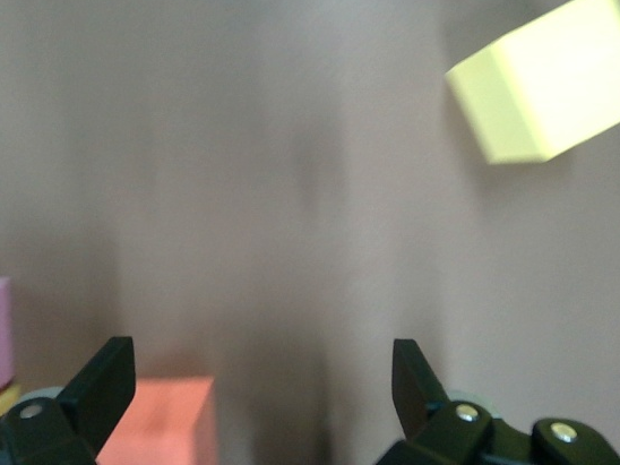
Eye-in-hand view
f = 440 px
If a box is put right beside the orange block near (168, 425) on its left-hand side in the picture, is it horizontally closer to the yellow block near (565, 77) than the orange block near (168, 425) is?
no
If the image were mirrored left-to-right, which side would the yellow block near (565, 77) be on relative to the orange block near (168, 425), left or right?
left
